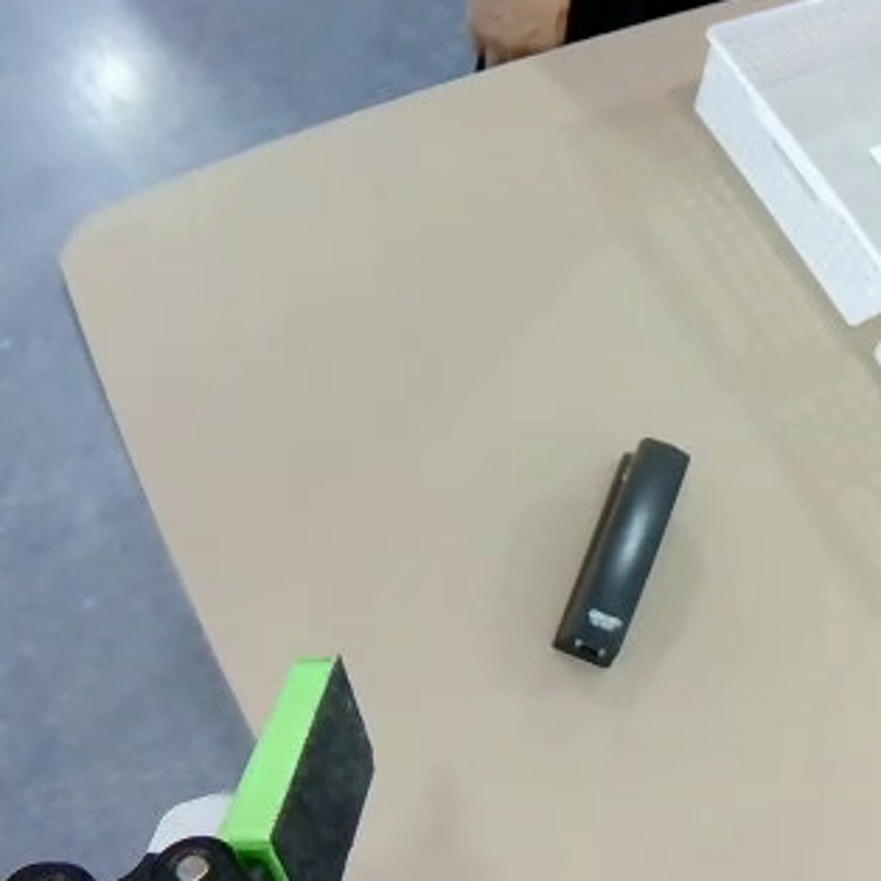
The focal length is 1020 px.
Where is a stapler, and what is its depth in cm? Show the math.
Pixel: (618, 554)
Opposite edges: (581, 660), (662, 442)
Span in pixels = √((662 − 581)² + (660 − 442)²) = 233 px
Actual span ≈ 12.0 cm
Depth = focal length × actual span ÷ span in pixels = 1020 × 12.0 ÷ 233 = 52.5 cm
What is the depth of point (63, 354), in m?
1.47
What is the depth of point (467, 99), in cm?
66.6
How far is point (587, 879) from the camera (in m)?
0.47
